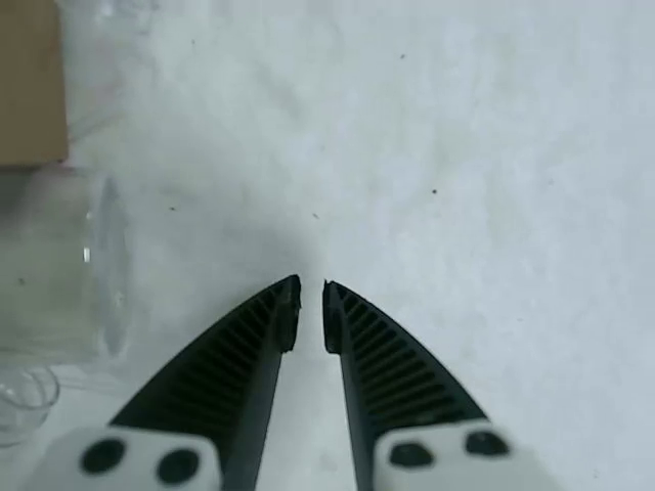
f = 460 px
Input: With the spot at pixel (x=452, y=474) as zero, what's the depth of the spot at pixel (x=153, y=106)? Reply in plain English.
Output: Around 4.9 cm, I think.
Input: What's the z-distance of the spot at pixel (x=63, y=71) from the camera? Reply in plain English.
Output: Approximately 11.4 cm.
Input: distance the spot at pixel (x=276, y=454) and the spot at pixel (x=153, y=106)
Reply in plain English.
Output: I get 10.6 cm.
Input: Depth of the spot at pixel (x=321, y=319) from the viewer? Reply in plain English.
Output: Looks like 13.7 cm.
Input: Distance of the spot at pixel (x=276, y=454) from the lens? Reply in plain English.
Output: About 14.2 cm from the camera.
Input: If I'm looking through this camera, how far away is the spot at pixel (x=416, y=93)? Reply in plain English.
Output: It's roughly 13.0 cm from the lens.
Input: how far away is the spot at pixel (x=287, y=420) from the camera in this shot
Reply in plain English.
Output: I'd say 14.1 cm.
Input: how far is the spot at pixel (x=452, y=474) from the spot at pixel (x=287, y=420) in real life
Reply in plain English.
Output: I'd say 7.9 cm.
